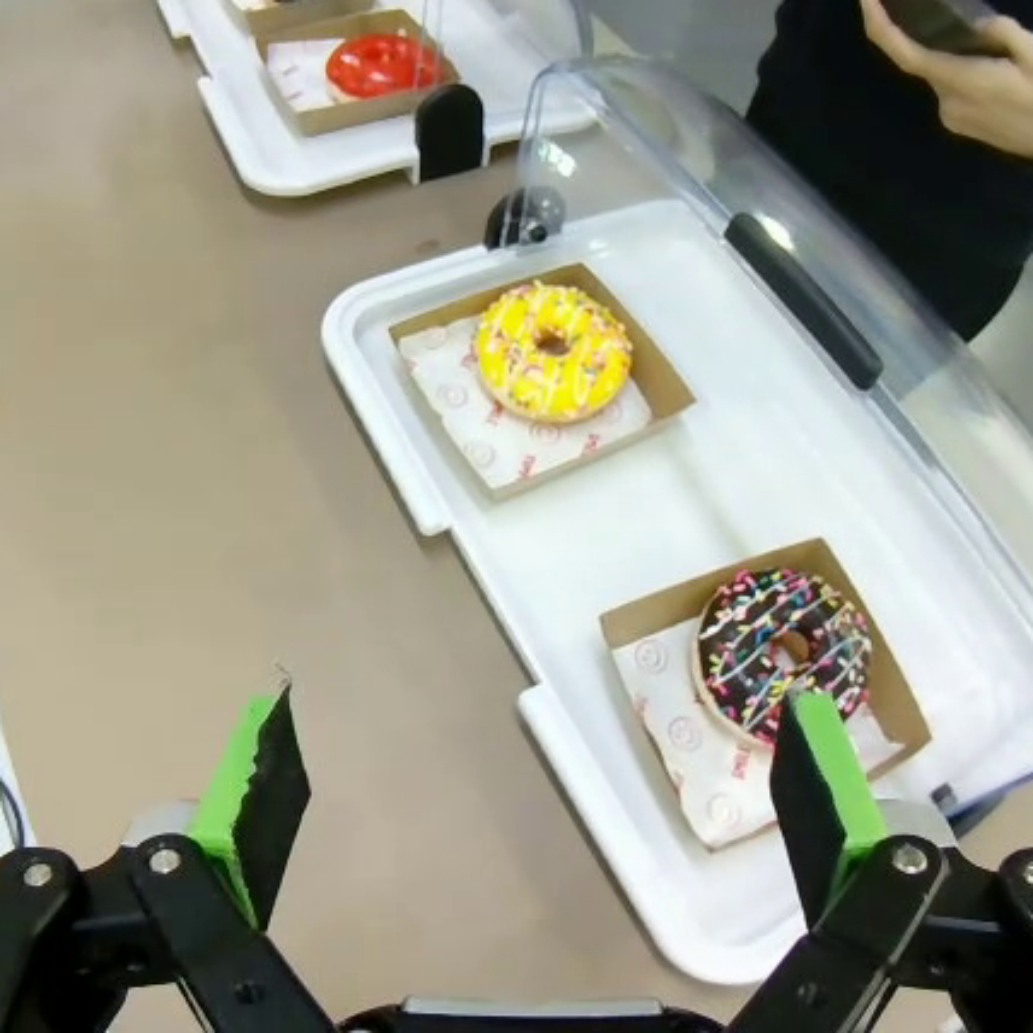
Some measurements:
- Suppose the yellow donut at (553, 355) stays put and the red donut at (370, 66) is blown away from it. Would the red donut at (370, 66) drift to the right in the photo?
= no
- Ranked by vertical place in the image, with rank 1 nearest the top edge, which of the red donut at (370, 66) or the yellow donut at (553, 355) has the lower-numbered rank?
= the red donut
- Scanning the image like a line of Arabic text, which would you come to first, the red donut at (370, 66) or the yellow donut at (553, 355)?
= the yellow donut
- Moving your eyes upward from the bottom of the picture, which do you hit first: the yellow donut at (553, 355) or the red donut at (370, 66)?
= the yellow donut
